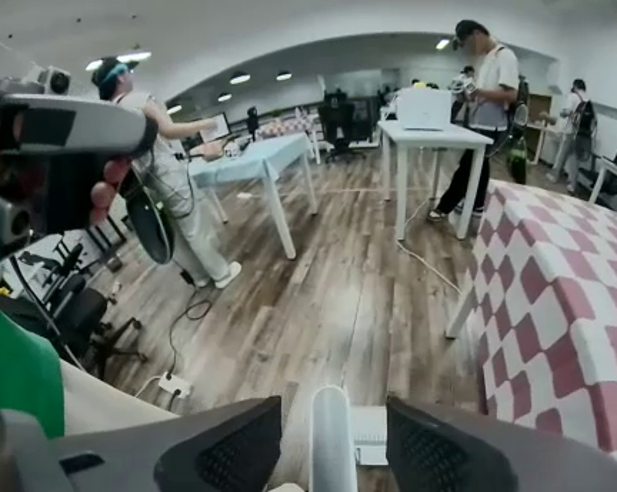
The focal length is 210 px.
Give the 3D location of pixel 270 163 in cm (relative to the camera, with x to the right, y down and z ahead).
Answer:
(-21.8, -47.7, 125.0)

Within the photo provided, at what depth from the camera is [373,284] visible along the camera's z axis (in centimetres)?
125.3

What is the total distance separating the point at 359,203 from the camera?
2.172 meters

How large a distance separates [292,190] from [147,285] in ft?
6.409

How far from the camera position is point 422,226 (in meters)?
1.664

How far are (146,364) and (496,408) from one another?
1.750m

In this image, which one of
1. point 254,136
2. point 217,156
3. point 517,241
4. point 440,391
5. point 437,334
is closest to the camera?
point 517,241

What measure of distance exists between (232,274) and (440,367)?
58.23 inches

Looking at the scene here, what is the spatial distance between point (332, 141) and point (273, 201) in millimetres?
2330

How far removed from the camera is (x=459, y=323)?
76.7 cm

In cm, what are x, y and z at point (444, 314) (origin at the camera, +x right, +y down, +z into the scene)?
(72.0, 33.8, 96.4)

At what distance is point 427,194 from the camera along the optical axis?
211.8 centimetres

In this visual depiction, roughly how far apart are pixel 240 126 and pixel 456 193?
4859 millimetres

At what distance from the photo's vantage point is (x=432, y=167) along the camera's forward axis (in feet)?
9.148

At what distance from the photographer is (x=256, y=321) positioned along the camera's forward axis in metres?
1.211

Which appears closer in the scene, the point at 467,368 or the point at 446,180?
the point at 467,368

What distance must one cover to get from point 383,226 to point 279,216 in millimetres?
866

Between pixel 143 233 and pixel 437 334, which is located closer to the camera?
pixel 437 334

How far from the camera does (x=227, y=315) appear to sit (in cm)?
130.0

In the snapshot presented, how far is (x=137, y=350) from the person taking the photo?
1224mm

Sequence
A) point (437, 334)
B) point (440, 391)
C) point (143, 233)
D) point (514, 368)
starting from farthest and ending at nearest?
point (143, 233) → point (437, 334) → point (440, 391) → point (514, 368)

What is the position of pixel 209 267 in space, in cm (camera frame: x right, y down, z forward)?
(-69.4, 13.0, 146.3)

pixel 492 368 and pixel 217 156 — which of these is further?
pixel 217 156
